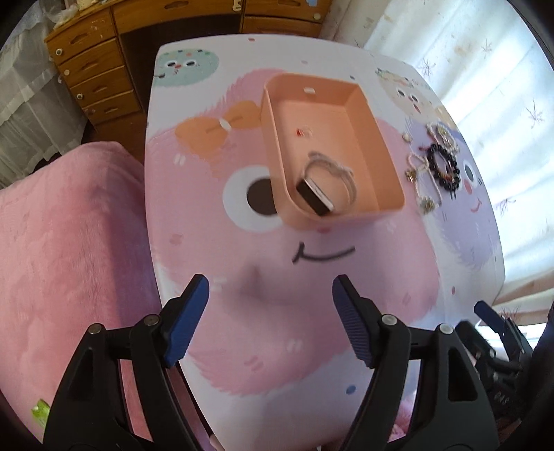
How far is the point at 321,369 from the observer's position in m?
0.17

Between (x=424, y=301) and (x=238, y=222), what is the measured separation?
9.96 inches

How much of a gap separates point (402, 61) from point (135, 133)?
3.855 feet

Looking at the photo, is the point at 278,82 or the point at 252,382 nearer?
the point at 252,382

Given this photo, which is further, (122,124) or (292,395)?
(122,124)

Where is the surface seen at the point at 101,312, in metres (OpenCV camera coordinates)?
(-0.313, 0.173, 0.270)

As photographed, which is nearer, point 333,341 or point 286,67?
point 333,341

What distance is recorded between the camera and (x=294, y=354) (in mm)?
171

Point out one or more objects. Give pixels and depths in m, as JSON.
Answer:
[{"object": "peach tray", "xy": [387, 166], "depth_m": 0.203}]

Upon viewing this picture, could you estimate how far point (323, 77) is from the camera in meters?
0.21

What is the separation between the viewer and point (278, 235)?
7.90 inches

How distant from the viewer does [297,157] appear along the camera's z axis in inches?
8.88

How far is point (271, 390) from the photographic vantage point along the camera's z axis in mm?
157

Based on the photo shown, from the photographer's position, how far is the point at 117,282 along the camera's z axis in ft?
1.05

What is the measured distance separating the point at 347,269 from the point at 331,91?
219 millimetres

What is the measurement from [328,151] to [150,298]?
1.527ft

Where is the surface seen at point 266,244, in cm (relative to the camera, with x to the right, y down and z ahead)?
(-0.5, 2.5, 19.7)

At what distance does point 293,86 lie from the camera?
0.23 meters
